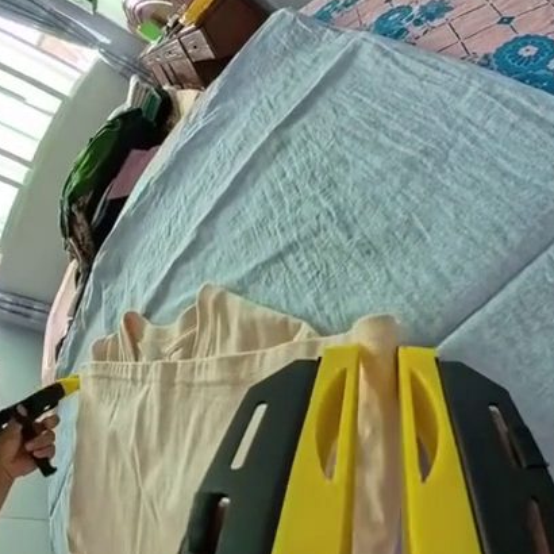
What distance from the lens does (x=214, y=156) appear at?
0.441 meters

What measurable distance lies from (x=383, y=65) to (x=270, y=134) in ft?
0.394

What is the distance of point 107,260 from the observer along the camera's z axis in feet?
1.941

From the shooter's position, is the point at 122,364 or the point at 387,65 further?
the point at 122,364

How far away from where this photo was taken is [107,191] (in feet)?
4.376

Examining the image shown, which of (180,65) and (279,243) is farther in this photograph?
(180,65)

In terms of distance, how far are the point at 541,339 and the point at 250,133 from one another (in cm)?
34.5

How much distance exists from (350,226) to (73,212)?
1.399 metres

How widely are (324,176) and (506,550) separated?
0.250 m

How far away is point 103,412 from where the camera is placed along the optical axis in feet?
1.322

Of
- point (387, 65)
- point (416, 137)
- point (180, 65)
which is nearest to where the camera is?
point (416, 137)

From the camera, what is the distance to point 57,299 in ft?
8.066

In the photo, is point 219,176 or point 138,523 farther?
point 219,176

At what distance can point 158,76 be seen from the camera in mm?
2026

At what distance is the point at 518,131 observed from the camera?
162 mm

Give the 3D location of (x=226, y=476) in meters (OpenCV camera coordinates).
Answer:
(-0.013, 0.041, 0.074)

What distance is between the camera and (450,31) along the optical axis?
9.56 inches

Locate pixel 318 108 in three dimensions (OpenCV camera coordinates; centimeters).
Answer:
(2.8, -14.2, 31.0)

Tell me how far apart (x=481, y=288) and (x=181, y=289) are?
0.284 meters

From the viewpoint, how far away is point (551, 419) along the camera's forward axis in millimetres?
104

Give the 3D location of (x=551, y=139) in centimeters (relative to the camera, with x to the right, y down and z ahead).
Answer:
(12.5, -7.4, 14.6)

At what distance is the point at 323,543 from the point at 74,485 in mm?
532

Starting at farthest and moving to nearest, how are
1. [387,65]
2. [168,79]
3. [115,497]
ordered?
[168,79]
[115,497]
[387,65]
